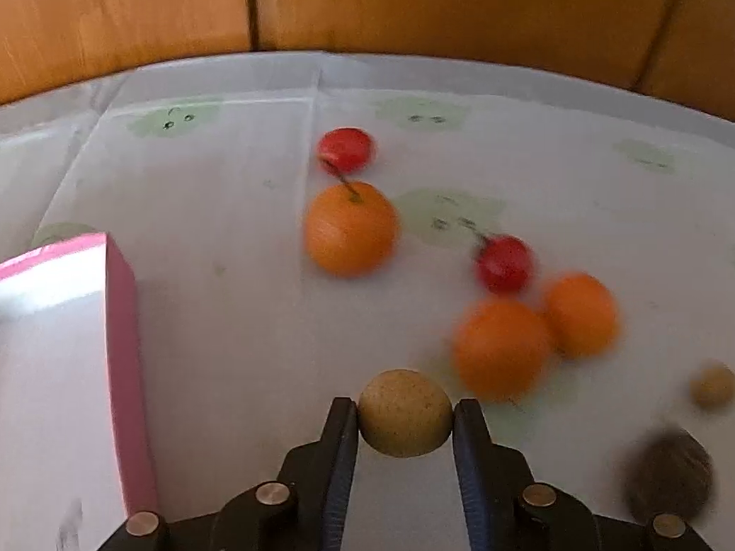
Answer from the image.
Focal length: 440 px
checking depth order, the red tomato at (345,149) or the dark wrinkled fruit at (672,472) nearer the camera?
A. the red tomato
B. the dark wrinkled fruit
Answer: B. the dark wrinkled fruit
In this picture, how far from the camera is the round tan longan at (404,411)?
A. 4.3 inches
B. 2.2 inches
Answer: A. 4.3 inches
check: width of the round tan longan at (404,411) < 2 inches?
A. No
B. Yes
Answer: B. Yes
